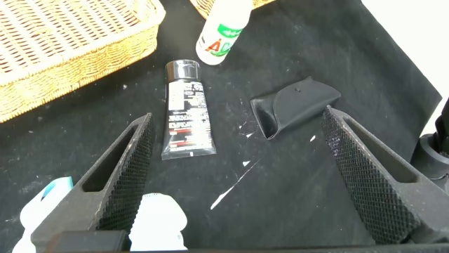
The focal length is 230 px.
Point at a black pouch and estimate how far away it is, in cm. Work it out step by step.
Pixel: (289, 106)
Edges: (287, 85), (305, 121)
Apparent size = √((305 − 287)² + (121 − 85)²) = 40 px
True size ≈ 6.7 cm
Depth = focal length × true size / apparent size = 230 × 6.7 / 40 = 38.5 cm
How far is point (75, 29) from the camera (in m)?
0.310
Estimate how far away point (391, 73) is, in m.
0.571
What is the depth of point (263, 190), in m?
0.329
